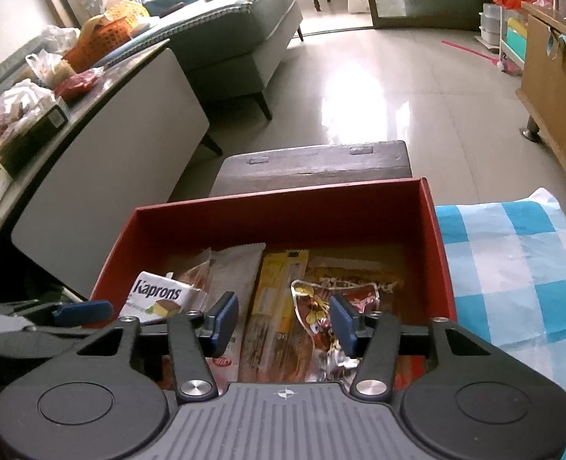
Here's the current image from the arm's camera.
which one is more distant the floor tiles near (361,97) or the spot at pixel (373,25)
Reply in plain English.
The spot at pixel (373,25), it's more distant.
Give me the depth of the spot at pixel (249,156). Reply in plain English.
About 43.3 centimeters from the camera.
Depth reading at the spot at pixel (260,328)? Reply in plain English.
About 22.3 centimeters from the camera.
